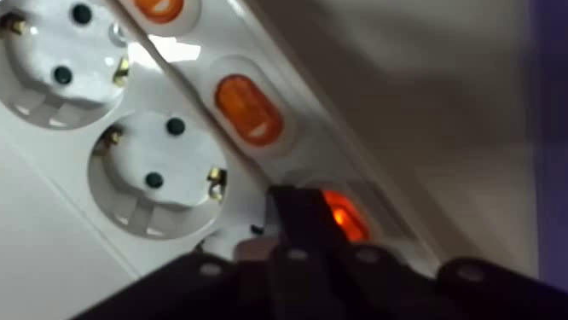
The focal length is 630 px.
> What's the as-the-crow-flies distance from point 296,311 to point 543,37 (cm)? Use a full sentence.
The segment joining point 296,311 and point 543,37 has a length of 13.8 cm.
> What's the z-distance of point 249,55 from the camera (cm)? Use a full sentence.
The distance between the lens and point 249,55 is 16.5 cm.
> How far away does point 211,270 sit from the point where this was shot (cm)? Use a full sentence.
The range from the camera to point 211,270 is 11.9 cm.
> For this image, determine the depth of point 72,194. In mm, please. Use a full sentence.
Along the camera's viewing axis, point 72,194 is 171 mm out.
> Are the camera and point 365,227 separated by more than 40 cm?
No.
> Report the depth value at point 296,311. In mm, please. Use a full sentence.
From where the picture was taken, point 296,311 is about 102 mm away.
